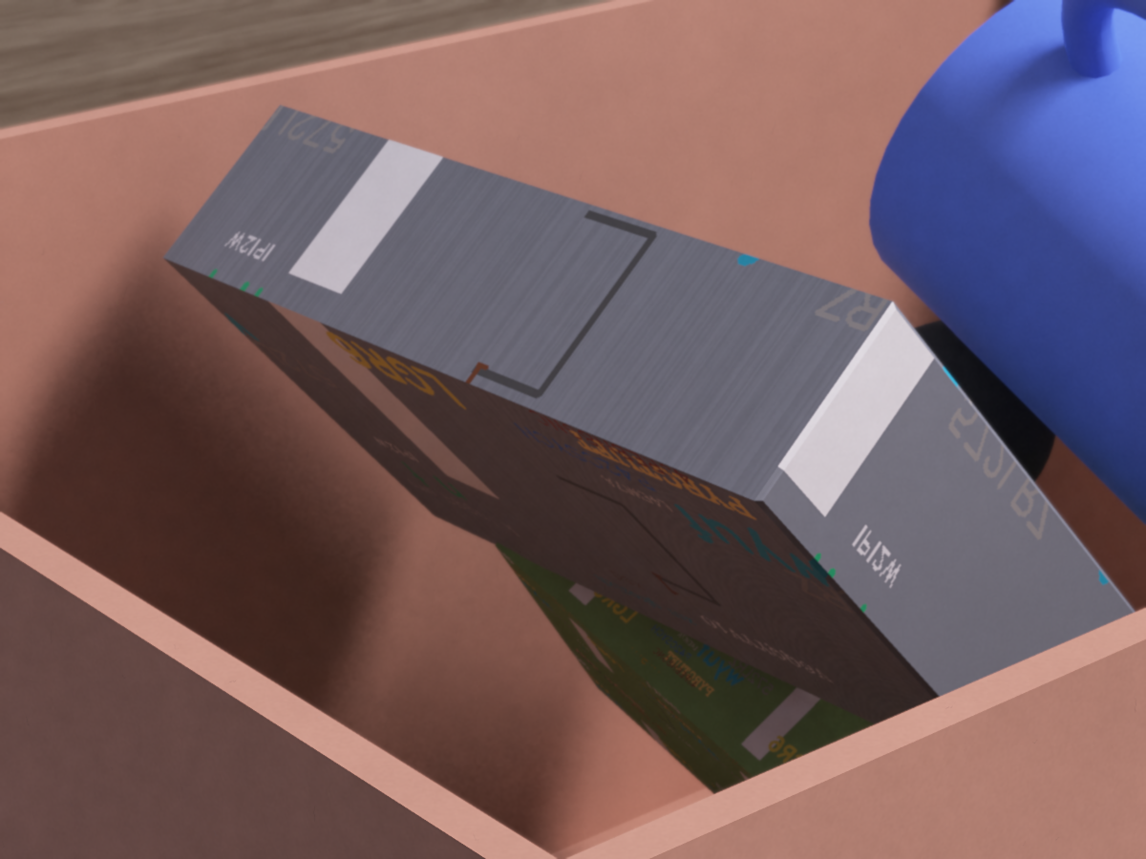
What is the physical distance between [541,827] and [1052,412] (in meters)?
0.229

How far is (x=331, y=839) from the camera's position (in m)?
0.341

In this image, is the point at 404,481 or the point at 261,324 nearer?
the point at 261,324

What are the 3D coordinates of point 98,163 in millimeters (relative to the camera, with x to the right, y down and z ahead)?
(-97, -55, 591)

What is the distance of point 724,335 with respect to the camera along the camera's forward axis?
0.474 m

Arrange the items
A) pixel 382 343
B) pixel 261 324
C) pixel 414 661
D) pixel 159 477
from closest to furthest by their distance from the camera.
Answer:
pixel 382 343 → pixel 261 324 → pixel 159 477 → pixel 414 661

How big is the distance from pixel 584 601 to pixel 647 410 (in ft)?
0.451

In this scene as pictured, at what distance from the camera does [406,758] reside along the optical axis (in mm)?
695

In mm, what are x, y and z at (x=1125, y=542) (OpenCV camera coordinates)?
(148, 30, 773)

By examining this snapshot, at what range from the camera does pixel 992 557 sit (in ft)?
1.607

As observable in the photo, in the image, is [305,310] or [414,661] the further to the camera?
[414,661]

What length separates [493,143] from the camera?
65.6 cm

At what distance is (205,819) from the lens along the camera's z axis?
36.5cm

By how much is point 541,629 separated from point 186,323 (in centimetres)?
14.1

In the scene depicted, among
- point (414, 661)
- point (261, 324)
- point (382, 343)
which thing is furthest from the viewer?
point (414, 661)

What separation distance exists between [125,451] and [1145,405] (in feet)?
0.719

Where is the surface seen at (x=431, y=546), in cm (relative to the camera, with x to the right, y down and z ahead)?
(-3.3, 2.8, 68.0)

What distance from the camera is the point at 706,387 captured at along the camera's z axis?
470 mm

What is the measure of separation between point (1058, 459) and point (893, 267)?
210 millimetres

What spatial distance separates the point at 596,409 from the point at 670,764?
0.954 feet

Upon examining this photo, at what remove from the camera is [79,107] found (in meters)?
4.601

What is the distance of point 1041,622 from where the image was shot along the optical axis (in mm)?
503

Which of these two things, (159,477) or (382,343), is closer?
(382,343)
